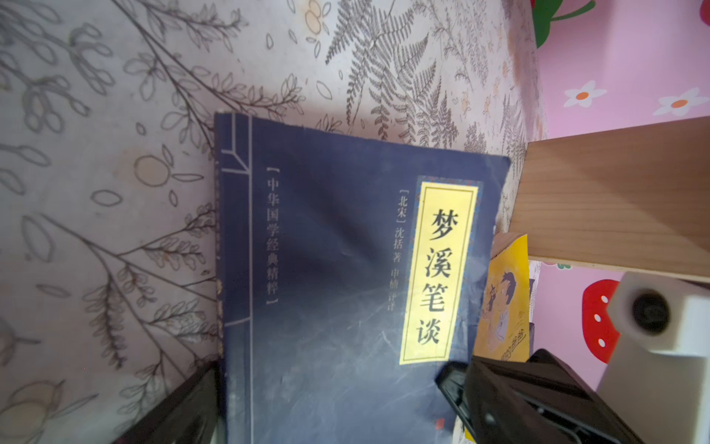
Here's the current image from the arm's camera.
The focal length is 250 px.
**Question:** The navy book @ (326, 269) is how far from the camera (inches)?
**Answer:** ~4.2 in

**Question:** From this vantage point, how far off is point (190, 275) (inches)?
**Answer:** ~3.5 in

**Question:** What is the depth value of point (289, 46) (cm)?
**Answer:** ~10.8 cm

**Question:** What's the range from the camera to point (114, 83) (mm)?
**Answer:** ~72 mm

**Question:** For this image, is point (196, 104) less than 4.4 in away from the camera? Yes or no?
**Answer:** yes

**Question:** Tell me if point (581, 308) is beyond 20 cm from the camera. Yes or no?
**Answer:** yes

